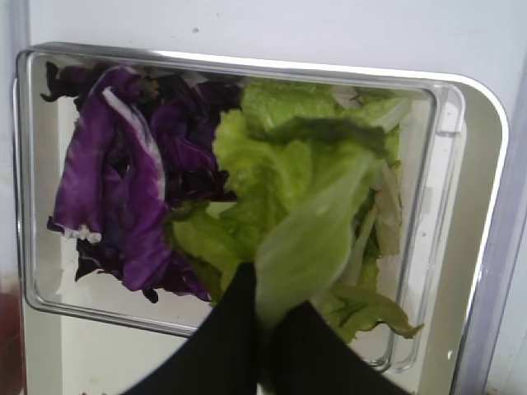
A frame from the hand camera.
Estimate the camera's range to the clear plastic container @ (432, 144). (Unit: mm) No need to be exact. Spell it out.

one hundred sixty-seven millimetres

